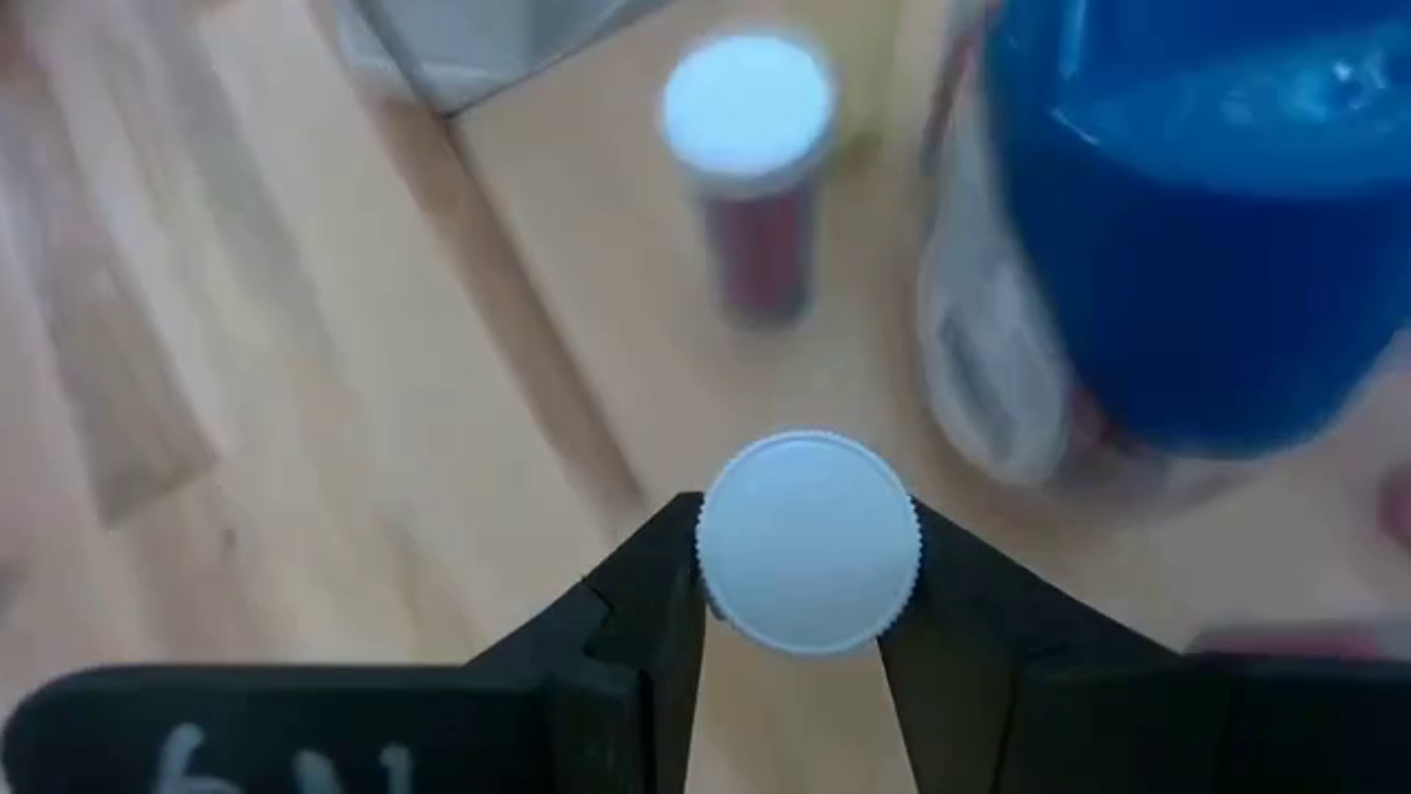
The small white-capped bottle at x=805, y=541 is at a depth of 3 inches.
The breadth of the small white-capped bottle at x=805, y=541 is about 1 inch.
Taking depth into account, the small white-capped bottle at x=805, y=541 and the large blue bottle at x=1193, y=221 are 2 inches apart.
